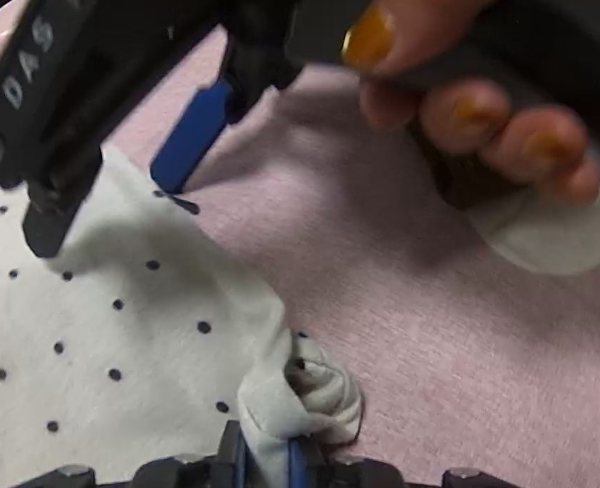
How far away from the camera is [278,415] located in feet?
0.40

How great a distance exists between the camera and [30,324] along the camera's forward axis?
0.504ft

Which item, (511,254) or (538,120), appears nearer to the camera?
(538,120)

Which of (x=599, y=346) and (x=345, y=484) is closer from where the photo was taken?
(x=345, y=484)

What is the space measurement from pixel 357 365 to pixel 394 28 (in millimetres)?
106

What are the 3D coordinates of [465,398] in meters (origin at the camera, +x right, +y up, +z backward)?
(0.053, -0.048, -0.156)

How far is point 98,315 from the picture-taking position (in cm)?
15.7

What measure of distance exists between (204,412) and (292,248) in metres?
0.07

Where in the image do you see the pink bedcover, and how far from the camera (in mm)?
(542, 386), 155 mm

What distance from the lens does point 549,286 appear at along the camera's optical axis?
17.3 cm

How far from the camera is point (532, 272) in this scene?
17.7 cm

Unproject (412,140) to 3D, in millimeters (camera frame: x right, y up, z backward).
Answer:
(46, 42, -207)

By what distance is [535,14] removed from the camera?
9.3 cm

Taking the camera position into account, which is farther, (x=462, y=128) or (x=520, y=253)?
(x=520, y=253)

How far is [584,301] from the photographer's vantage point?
6.63 inches

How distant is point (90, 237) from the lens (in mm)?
172

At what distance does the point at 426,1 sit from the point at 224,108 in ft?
0.30

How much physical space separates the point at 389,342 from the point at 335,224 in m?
0.05
